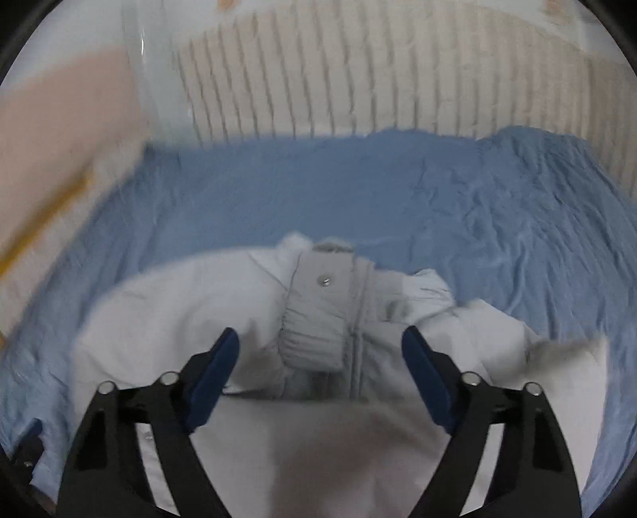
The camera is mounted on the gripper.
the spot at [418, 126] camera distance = 80.9cm
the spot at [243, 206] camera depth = 55.0cm
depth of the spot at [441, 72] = 62.6cm
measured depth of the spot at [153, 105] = 85.2cm
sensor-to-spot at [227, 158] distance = 82.7cm
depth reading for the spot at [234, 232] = 48.2cm
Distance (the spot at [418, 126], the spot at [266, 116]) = 64.4cm
